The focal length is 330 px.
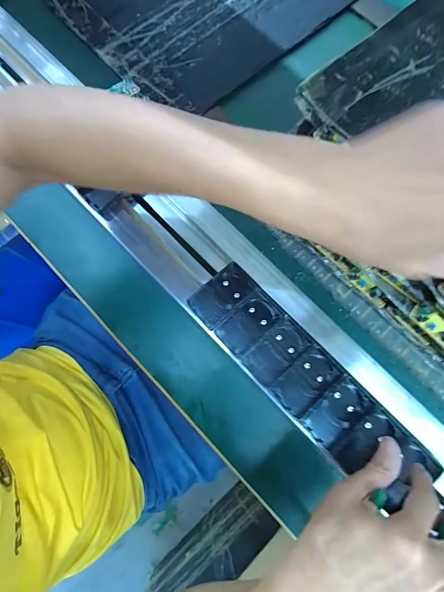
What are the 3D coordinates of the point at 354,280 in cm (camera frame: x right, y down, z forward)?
(17.0, -2.0, 42.3)

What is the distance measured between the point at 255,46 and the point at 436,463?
620 mm

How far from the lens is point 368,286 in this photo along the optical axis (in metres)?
0.417

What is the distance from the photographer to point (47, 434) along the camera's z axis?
40.4cm

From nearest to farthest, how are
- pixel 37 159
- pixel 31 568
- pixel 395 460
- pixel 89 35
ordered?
pixel 37 159, pixel 395 460, pixel 31 568, pixel 89 35

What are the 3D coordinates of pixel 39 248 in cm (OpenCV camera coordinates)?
(-26.0, -6.7, 46.9)

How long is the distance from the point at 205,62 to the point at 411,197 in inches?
19.23

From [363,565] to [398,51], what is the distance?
0.421 meters

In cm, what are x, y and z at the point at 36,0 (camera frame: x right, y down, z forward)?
(-30.8, -49.2, 54.7)

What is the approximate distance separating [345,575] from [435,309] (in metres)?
0.268

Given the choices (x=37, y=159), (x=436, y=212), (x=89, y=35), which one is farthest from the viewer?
(x=89, y=35)

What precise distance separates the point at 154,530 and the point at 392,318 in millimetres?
1026

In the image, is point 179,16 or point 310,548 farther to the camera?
point 179,16

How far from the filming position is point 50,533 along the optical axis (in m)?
0.375

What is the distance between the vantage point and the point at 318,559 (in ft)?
0.811

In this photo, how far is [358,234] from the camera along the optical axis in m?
0.188

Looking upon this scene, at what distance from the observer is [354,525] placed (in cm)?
25.2

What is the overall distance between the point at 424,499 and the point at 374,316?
0.210 meters

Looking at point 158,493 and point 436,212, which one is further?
point 158,493

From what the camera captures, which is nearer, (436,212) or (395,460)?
(436,212)

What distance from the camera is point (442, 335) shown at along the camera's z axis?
37.1 centimetres

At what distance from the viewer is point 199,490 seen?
107.6 cm

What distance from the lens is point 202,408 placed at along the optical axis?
1.350 ft
